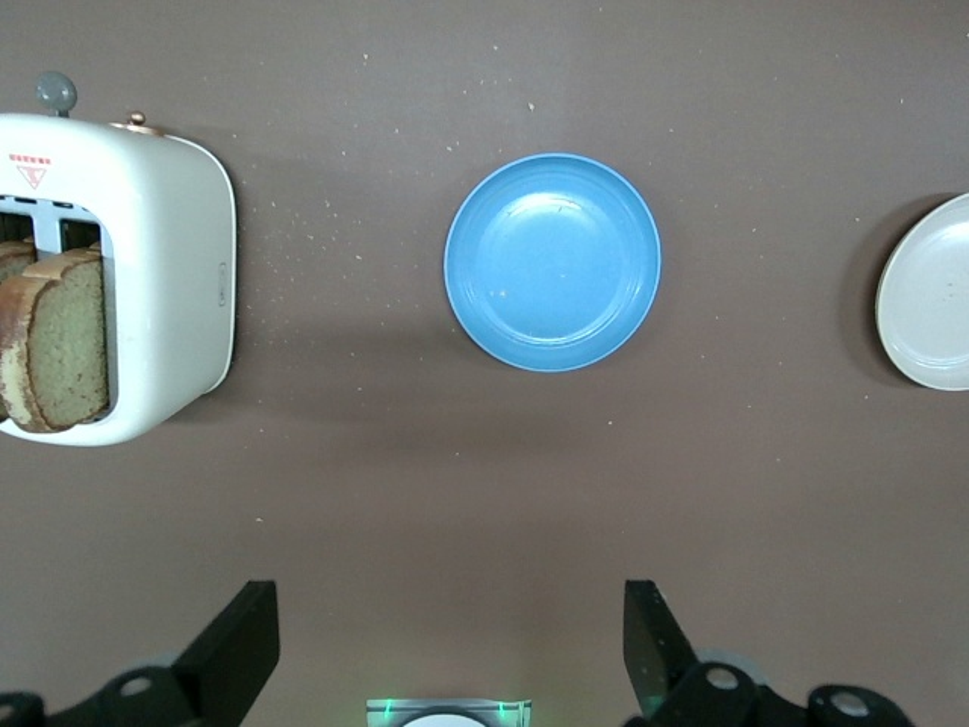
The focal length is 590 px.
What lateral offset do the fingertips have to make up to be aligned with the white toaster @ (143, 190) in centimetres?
Left by 21.8 cm.
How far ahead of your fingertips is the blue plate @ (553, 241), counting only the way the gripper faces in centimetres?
39.6 cm.
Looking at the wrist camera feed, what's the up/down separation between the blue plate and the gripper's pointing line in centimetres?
Up by 14.8 cm.
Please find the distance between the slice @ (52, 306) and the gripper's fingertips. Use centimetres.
31.9 cm.
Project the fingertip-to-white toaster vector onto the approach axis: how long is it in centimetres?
23.2 cm.
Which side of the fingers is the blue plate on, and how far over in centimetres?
Right by 6.9 cm.
